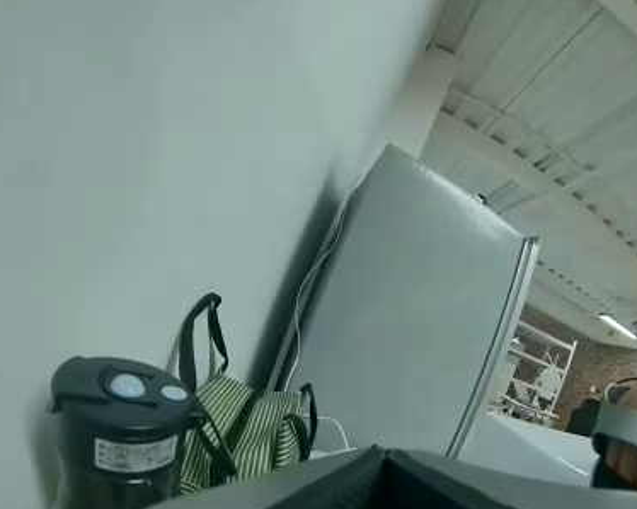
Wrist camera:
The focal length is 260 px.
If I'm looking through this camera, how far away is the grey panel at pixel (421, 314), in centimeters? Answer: 71.6 centimeters.
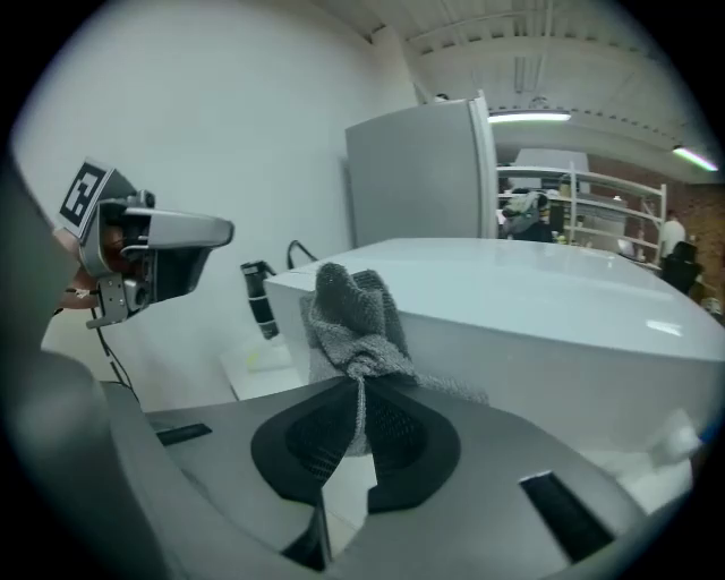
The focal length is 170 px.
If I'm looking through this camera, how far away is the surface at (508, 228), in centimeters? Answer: 125.9 centimeters.
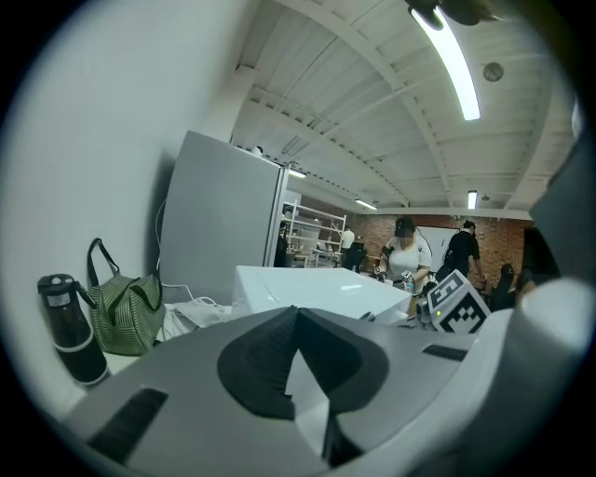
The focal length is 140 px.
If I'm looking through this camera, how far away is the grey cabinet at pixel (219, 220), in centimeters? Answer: 73.4 centimeters.
